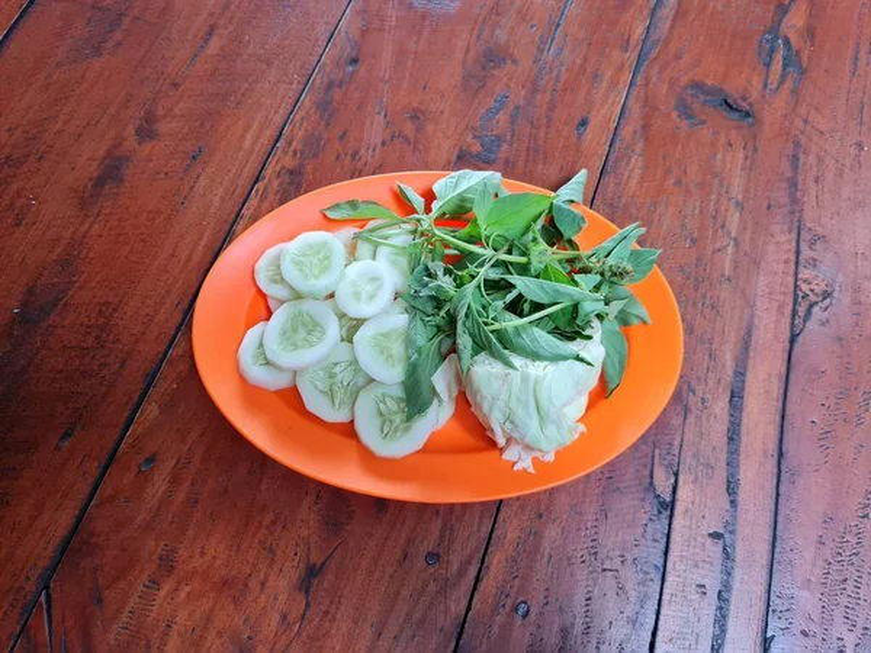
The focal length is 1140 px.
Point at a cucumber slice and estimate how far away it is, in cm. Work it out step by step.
Pixel: (391, 421)
Opposite edges: (357, 399), (423, 444)
Span in the image = √((423 − 357)² + (444 − 399)²) = 80 px
True span ≈ 4.1 cm
Depth = focal length × true span / span in the image = 1140 × 4.1 / 80 = 58.4 cm
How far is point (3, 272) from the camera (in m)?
0.674
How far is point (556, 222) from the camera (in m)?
0.612
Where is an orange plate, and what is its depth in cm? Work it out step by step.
Pixel: (463, 434)
Opposite edges: (193, 338), (659, 412)
Span in the image = √((659 − 193)² + (412 − 338)²) = 472 px
True span ≈ 25.2 cm
Depth = focal length × true span / span in the image = 1140 × 25.2 / 472 = 60.9 cm
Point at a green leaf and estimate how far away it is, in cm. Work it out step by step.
Pixel: (549, 290)
Opposite edges: (503, 277), (600, 298)
Span in the image = √((600 − 503)² + (298 − 277)²) = 99 px
True span ≈ 5.0 cm
Depth = focal length × true span / span in the image = 1140 × 5.0 / 99 = 57.6 cm
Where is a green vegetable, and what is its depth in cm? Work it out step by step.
Pixel: (508, 280)
Opposite edges: (325, 214), (648, 315)
Span in the image = √((648 − 325)² + (315 − 214)²) = 338 px
True span ≈ 17.6 cm
Depth = focal length × true span / span in the image = 1140 × 17.6 / 338 = 59.4 cm
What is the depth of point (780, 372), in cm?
66.6
